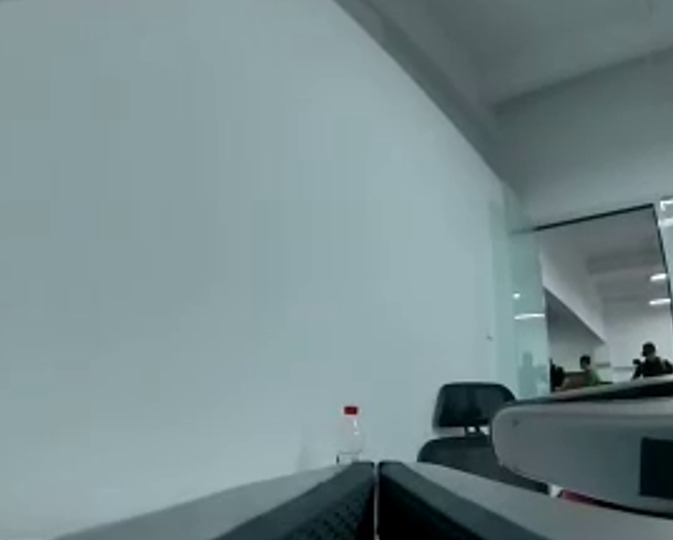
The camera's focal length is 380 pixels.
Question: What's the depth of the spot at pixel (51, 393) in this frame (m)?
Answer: 0.520 m

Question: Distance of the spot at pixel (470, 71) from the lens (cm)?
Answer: 261.7 cm

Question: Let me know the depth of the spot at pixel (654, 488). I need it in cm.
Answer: 7.6 cm

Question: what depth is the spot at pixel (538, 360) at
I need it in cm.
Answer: 223.2 cm

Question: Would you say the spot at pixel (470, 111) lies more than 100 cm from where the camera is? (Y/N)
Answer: Y

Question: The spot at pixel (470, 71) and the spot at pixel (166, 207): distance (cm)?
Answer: 271.7 cm

